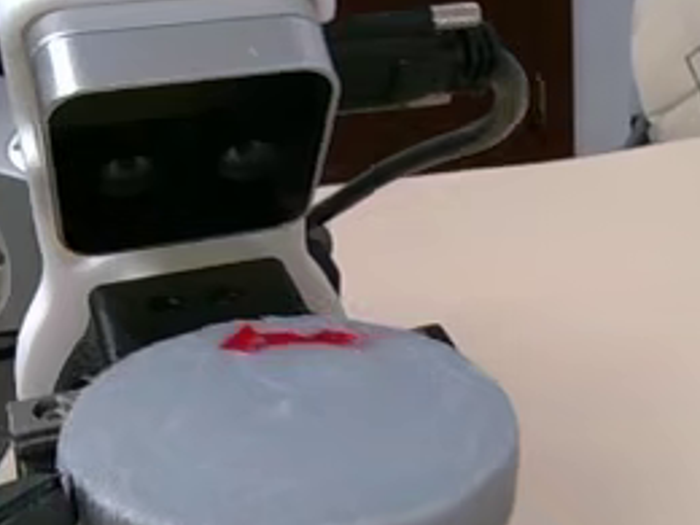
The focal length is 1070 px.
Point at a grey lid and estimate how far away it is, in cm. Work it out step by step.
Position in the image: (262, 477)
Endpoints: (60, 471), (515, 471)
Size in pixels = 515 - 60 = 455 px
True size ~ 4.3 cm
Distance from the camera = focal length * true size / size in pixels = 1070 * 4.3 / 455 = 10.1 cm
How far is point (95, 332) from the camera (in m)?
0.18
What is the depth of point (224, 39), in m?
0.14
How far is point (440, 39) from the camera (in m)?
0.18
